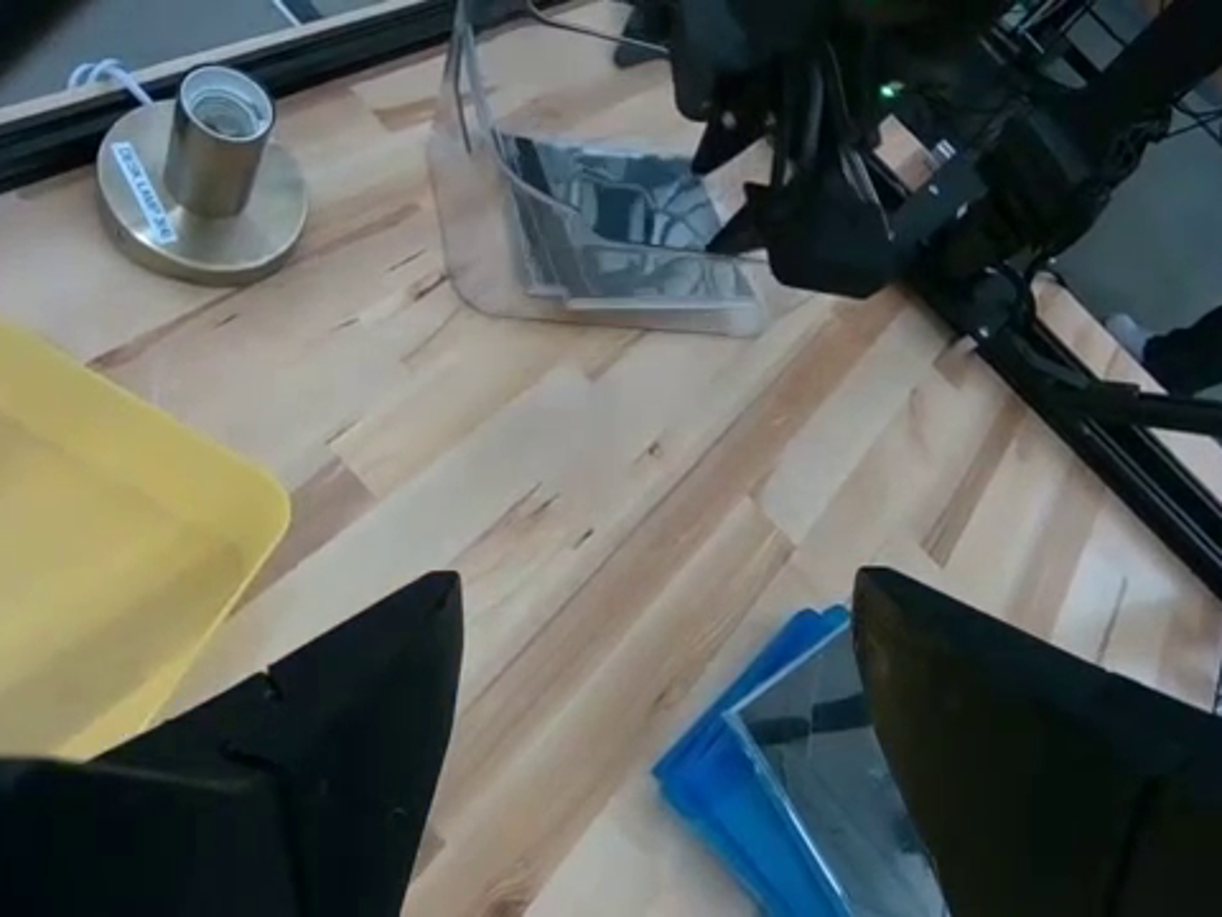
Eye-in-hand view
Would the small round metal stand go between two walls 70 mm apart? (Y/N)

N.

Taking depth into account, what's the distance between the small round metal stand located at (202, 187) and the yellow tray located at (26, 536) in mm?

172 mm.

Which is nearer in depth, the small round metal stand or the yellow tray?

The yellow tray.

